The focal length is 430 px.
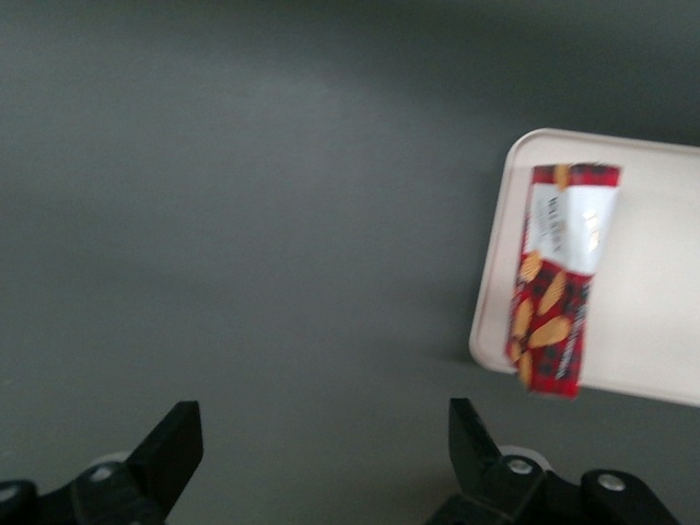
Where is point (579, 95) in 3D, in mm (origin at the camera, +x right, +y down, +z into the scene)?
(231, -176, 431)

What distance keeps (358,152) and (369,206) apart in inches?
2.36

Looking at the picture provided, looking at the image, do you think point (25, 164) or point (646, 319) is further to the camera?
point (25, 164)

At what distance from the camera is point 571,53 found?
42.5cm

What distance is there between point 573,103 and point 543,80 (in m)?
0.04

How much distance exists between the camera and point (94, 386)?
1.854 ft

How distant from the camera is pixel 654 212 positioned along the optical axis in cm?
43.9

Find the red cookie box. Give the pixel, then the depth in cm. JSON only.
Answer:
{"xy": [561, 277], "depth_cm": 36.5}

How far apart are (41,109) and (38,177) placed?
8.1cm

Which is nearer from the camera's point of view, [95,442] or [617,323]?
[617,323]

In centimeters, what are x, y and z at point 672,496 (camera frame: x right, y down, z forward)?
(36.8, 26.3, 48.9)

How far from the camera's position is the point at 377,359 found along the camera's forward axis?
507 mm

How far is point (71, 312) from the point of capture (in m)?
0.55

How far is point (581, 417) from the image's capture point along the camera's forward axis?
48.7 centimetres

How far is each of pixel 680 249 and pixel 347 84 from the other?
1.291ft

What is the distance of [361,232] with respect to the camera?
483 millimetres

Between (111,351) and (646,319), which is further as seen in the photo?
(111,351)

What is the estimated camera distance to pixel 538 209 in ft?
1.27

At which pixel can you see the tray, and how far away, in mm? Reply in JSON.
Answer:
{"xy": [657, 317], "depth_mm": 456}
